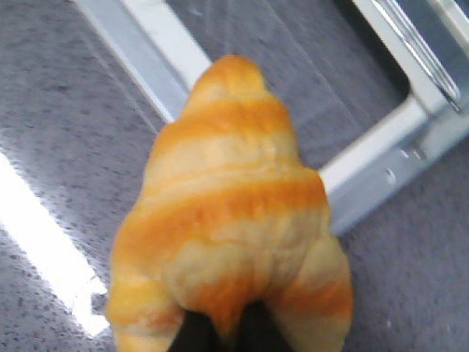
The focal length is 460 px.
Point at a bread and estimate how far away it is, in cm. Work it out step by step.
Position in the image: (225, 231)
Edges: (110, 291), (328, 220)
Span in the image = √((328 - 110)² + (291 - 220)²) = 229 px
Real span ≈ 6.2 cm
Depth = focal length · real span / span in the image = 460 · 6.2 / 229 = 12.5 cm
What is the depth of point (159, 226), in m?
0.119
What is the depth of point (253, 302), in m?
0.112
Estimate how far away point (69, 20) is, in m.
0.273
